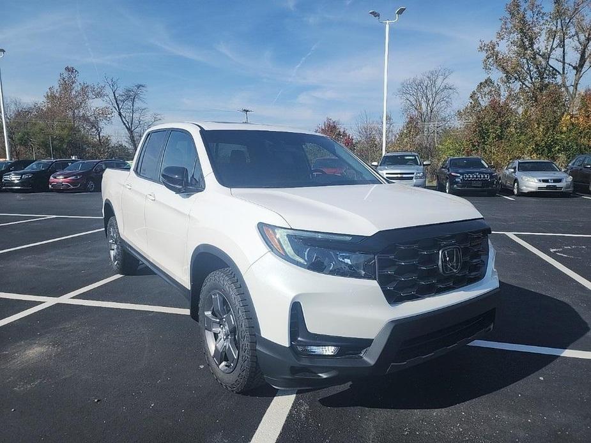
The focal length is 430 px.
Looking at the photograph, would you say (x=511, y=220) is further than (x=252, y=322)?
Yes

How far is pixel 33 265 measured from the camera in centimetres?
636

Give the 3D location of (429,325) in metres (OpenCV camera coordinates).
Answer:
(0.75, 0.58, 2.39)

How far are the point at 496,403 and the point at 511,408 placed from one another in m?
0.09

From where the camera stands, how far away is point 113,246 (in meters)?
5.72

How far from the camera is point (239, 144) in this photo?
3729 mm

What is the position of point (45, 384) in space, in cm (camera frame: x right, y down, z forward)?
(-176, 115, 301)

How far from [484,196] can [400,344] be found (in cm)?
1639

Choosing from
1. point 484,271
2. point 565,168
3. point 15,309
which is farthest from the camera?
point 565,168

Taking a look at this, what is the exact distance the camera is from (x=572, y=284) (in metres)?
5.21

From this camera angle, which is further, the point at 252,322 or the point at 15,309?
the point at 15,309

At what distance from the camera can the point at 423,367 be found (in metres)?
3.21

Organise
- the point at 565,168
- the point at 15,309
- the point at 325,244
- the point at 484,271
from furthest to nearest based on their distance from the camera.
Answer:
the point at 565,168, the point at 15,309, the point at 484,271, the point at 325,244

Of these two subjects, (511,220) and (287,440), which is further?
(511,220)

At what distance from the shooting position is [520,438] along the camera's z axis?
2.42m

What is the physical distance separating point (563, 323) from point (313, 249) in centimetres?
303

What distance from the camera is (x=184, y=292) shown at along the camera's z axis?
136 inches

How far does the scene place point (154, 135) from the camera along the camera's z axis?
470 centimetres

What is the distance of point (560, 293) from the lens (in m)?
4.86

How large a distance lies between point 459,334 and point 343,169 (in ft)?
6.36

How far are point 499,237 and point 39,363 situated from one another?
774cm

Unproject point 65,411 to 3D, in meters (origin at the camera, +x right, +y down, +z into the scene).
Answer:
(-1.44, 1.19, 2.68)

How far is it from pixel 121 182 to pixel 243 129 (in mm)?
2048
